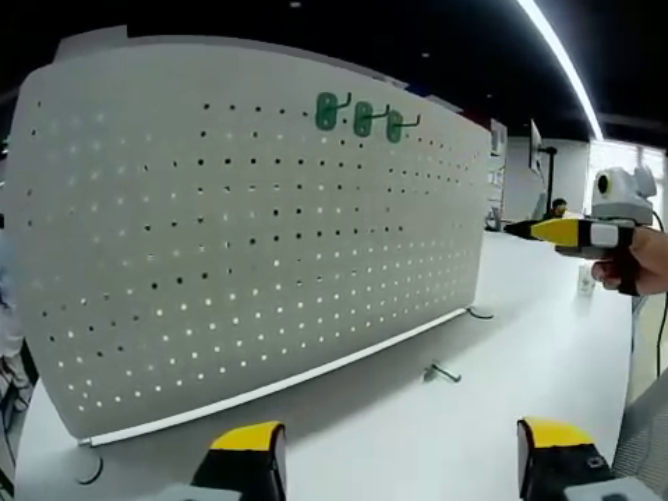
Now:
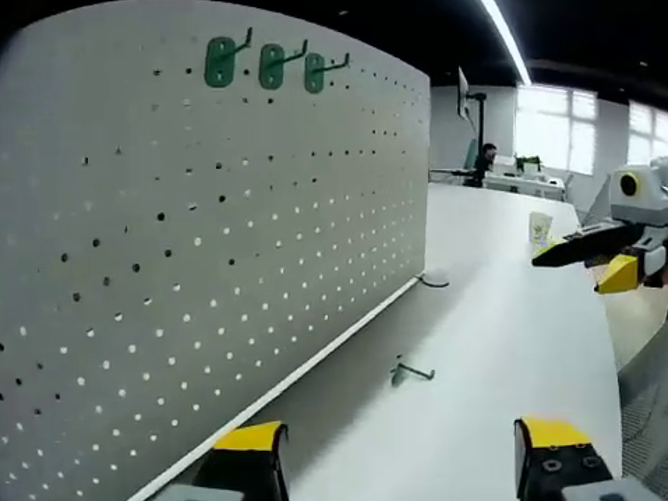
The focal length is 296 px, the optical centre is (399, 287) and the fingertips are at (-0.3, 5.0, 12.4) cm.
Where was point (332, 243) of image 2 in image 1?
[383, 264]
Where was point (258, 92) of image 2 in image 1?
[352, 138]
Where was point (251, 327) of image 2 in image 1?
[304, 314]
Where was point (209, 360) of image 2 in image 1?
[264, 331]
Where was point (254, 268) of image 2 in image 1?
[318, 270]
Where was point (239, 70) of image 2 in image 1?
[339, 119]
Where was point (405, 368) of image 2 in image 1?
[437, 369]
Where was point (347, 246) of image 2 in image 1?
[396, 269]
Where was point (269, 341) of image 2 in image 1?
[316, 330]
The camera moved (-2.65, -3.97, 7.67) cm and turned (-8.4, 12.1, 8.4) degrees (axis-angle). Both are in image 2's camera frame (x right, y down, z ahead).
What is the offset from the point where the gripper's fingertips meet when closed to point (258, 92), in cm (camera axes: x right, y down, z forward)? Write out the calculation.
In image 1: (352, 138)
Lens distortion: too large to triangulate
Depth by eye ≈ 18.0 cm
Right of the camera ≈ -11.3 cm
Down from the camera ≈ -15.6 cm
Offset = (right, down, depth) − fingertips = (-11.3, -15.6, 18.0) − (-0.3, 5.0, 12.4) = (-11.0, -20.6, 5.6) cm
Between the fingers? no
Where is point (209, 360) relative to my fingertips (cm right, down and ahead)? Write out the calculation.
In image 1: (264, 331)
Lens distortion: too large to triangulate
Depth by eye ≈ 20.4 cm
Right of the camera ≈ -15.8 cm
Down from the camera ≈ 6.1 cm
Offset = (right, down, depth) − fingertips = (-15.8, 6.1, 20.4) − (-0.3, 5.0, 12.4) = (-15.5, 1.1, 8.0) cm
Between the fingers? no
